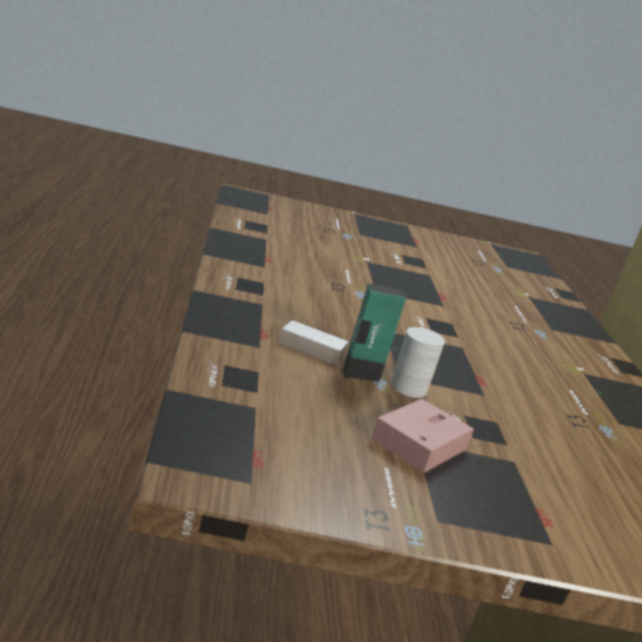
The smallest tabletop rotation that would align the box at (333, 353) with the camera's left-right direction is 20 deg.
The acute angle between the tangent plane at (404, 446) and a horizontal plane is 90 deg.
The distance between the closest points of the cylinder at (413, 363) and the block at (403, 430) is 4 centimeters.
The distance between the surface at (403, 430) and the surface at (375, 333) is 13 centimeters.
